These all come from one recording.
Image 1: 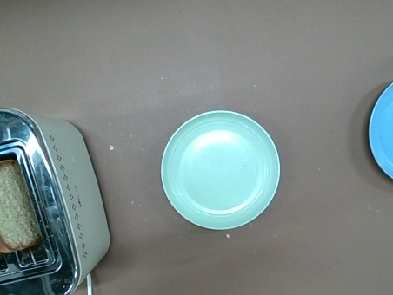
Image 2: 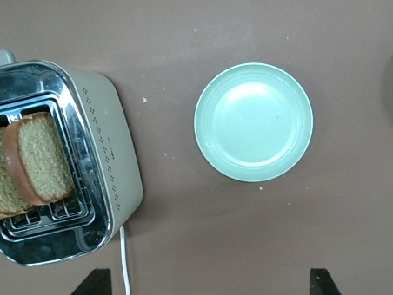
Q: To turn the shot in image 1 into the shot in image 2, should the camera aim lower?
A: yes
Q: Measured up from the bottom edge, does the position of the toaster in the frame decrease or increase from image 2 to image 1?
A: decrease
